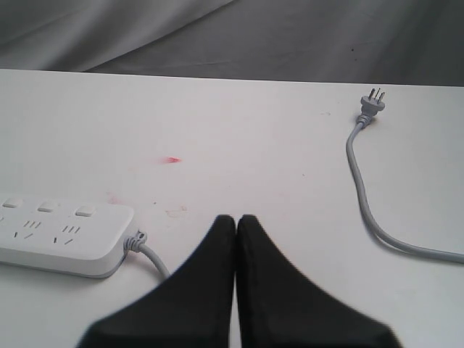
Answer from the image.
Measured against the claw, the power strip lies left.
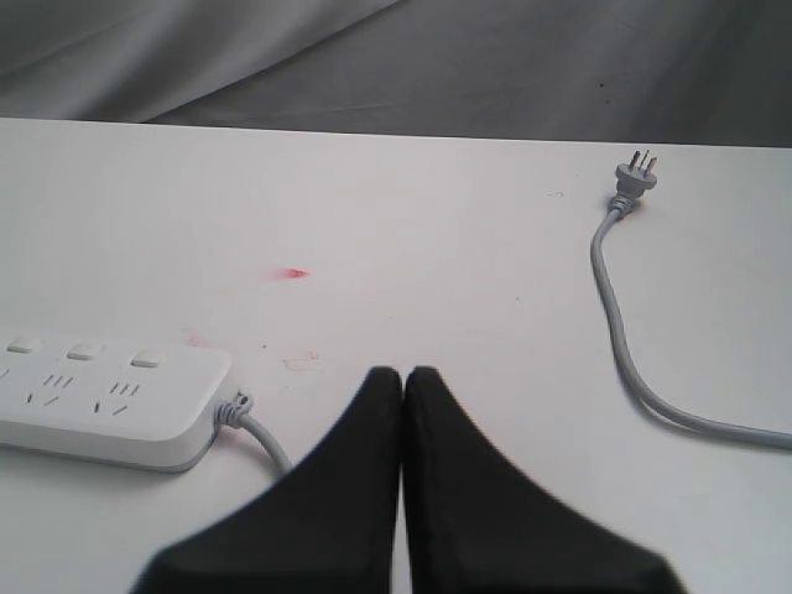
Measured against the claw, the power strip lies left.
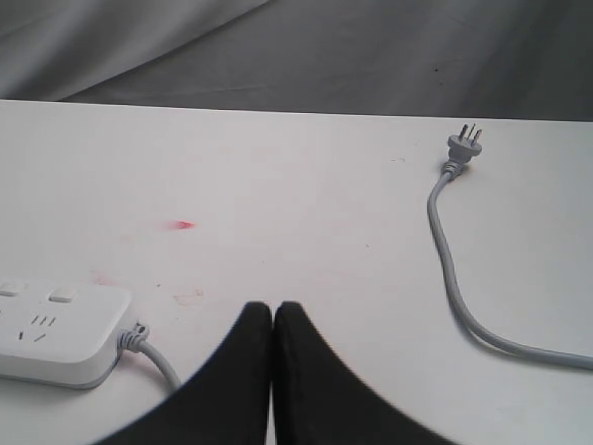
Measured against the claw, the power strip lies left.
